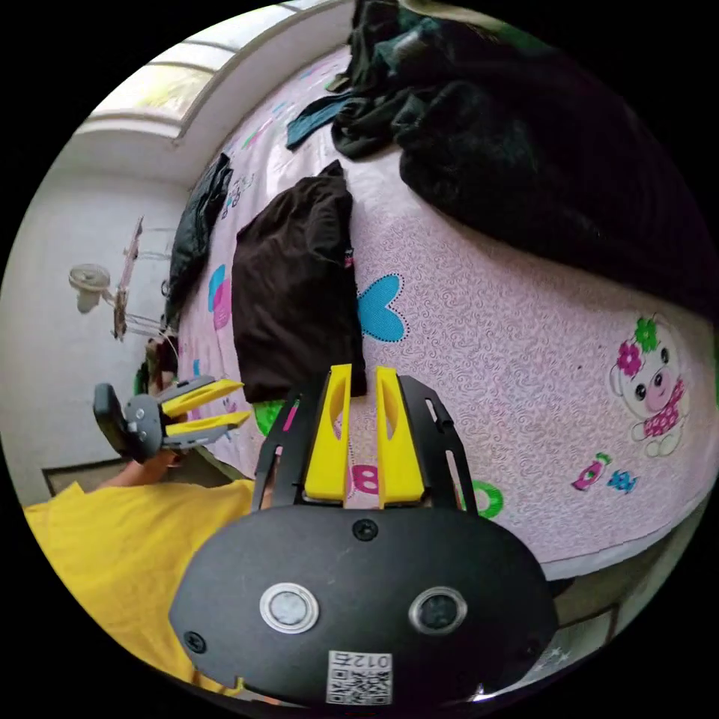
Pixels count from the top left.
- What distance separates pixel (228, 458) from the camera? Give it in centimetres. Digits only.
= 60.2
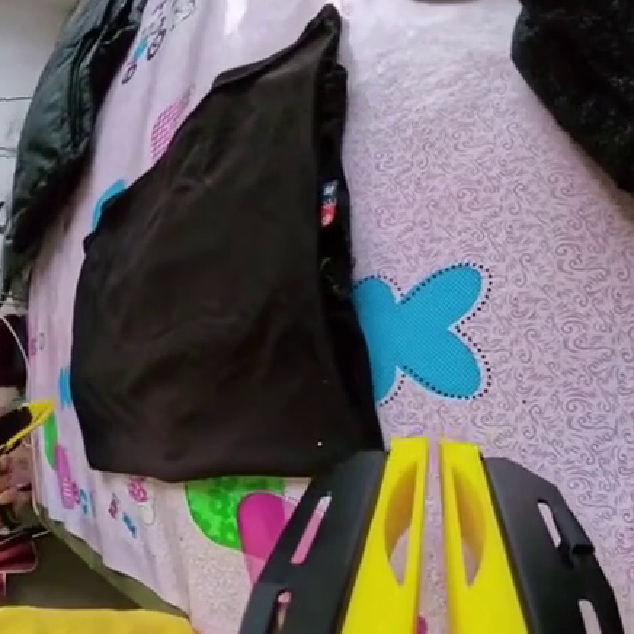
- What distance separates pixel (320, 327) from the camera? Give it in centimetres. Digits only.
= 29.7
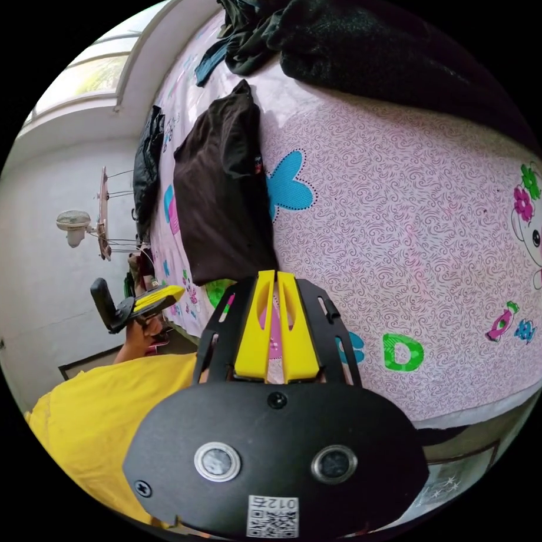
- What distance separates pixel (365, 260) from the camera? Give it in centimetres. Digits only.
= 17.2
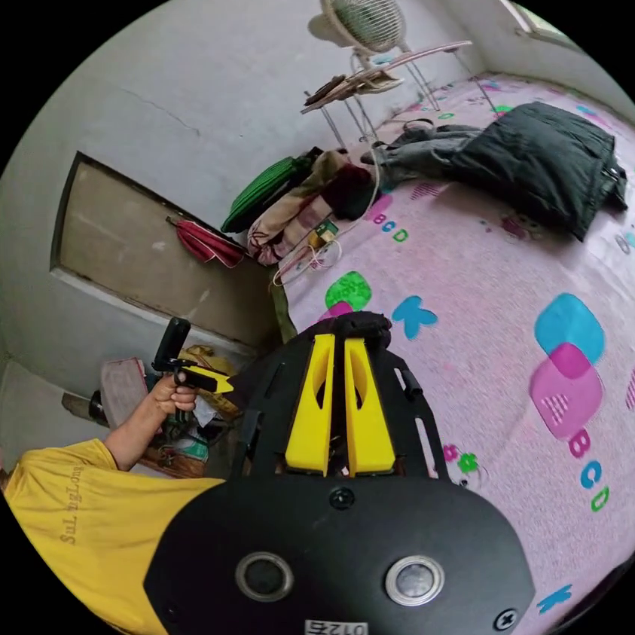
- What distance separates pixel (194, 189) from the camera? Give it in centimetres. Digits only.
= 127.3
